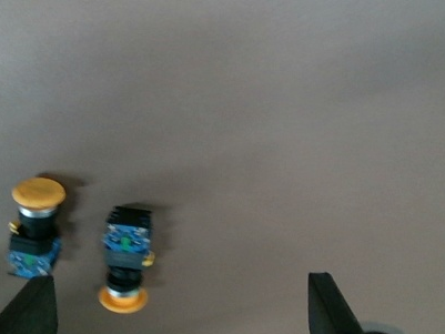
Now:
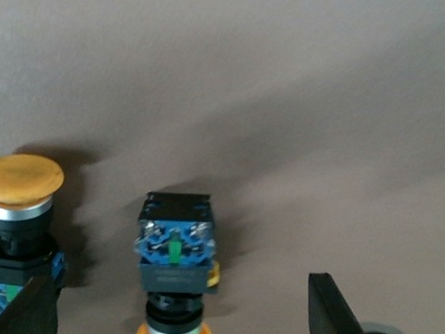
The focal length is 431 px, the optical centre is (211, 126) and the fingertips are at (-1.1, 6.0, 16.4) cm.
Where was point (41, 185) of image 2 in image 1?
[52, 199]
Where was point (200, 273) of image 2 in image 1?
[139, 257]
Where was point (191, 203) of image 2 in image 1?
[138, 215]
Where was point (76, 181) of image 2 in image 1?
[72, 196]
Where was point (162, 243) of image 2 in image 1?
[118, 238]
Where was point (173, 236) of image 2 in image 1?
[125, 234]
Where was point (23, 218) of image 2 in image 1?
[40, 216]
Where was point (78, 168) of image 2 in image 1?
[73, 188]
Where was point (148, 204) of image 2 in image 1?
[112, 214]
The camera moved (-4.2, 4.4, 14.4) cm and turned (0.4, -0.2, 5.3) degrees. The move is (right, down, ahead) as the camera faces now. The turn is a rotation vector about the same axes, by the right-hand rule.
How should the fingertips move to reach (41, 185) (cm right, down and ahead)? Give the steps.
In image 1: (52, 199)
Lens distortion: small
With the camera's turn undone = (52, 199) rotated by (-0.4, 0.2, -5.3) degrees = (61, 216)
Shift in y = 216 − 185 = 31 px
Pixels from centre = 216 − 126 = 90 px
Depth = (focal length × move down − pixels from centre × move ahead) ÷ shift = (431 × 4.4 − 90 × 14.4) ÷ 31 = (1896.4 − 1296) ÷ 31 = 600.4 ÷ 31 = 19.4 cm
Right of the camera = (x − centre x) × depth ÷ focal length = (41 − 211) × 19.4 ÷ 431 = -7.7 cm
Down from the camera = (y − centre y) × depth ÷ focal length = (185 − 126) × 19.4 ÷ 431 = 2.7 cm
Offset = (right, down, depth) − fingertips = (-7.7, 2.7, 19.4) − (-1.1, 6.0, 16.4) = (-6.6, -3.3, 3.0) cm
Between the fingers? no
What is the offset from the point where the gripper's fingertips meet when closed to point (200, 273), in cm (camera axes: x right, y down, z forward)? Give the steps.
In image 1: (139, 257)
Lens distortion: small
With the camera's turn undone = (139, 257) rotated by (-0.4, 0.2, -5.3) degrees = (153, 266)
Shift in x = 153 − 200 = -47 px
Pixels from centre = 153 − 211 = -58 px
Depth = (focal length × move right − pixels from centre × move ahead) ÷ shift = (431 × (-4.2) − (-58) × 14.4) ÷ (-47) = (-1810.2 − (-835.2)) ÷ (-47) = -975 ÷ (-47) = 20.7 cm
Right of the camera = (x − centre x) × depth ÷ focal length = (200 − 211) × 20.7 ÷ 431 = -0.5 cm
Down from the camera = (y − centre y) × depth ÷ focal length = (273 − 126) × 20.7 ÷ 431 = 7.1 cm
Offset = (right, down, depth) − fingertips = (-0.5, 7.1, 20.7) − (-1.1, 6.0, 16.4) = (0.6, 1.1, 4.3) cm
Between the fingers? no
